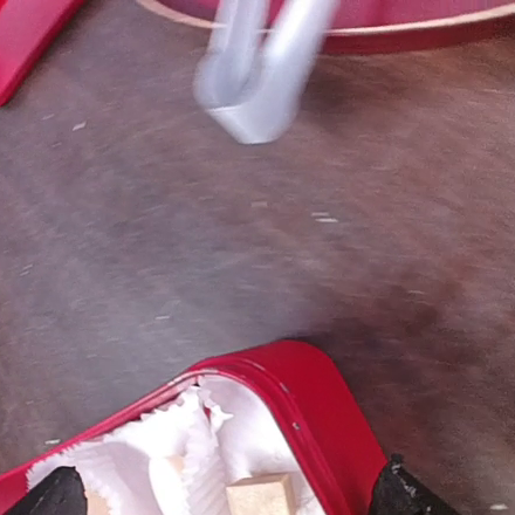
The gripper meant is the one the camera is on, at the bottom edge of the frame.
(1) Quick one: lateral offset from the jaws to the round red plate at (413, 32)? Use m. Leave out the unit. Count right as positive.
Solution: 0.06
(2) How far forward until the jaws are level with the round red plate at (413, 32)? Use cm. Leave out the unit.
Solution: 7
